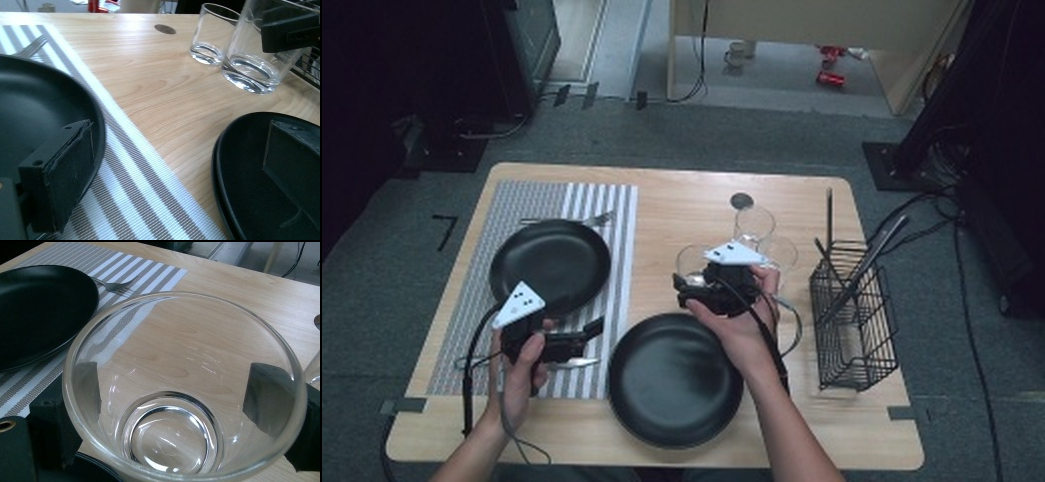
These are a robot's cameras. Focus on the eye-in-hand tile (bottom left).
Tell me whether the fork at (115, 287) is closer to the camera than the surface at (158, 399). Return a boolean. False
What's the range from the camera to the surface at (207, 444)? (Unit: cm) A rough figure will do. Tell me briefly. Estimated at 11 cm.
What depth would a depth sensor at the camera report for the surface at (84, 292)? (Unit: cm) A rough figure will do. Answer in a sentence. I'd estimate 31 cm.
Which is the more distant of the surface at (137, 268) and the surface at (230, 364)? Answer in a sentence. The surface at (137, 268) sits farther back.
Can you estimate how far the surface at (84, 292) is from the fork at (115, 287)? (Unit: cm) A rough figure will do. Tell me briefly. Around 6 cm, point to point.
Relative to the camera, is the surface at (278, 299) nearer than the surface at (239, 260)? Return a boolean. True
